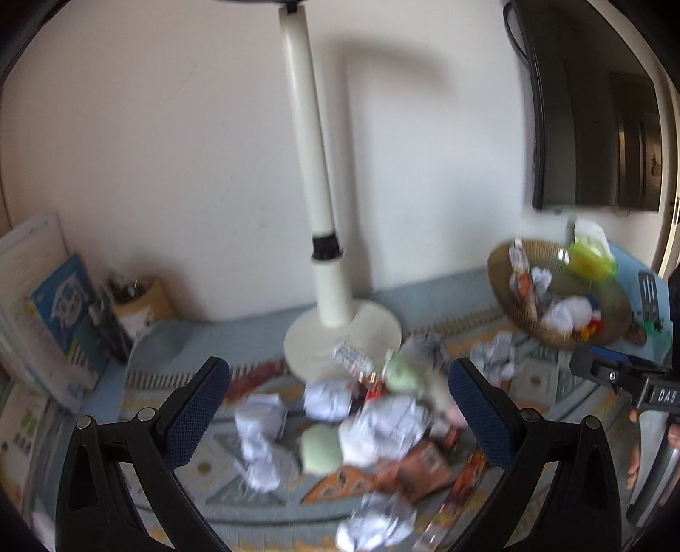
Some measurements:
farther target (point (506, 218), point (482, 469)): Point (506, 218).
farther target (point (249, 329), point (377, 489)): Point (249, 329).
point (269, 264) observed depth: 38.9 centimeters.
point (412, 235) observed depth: 39.3 centimeters.
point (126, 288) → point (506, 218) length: 65.7 centimeters.
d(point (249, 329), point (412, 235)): 30.3 centimeters.
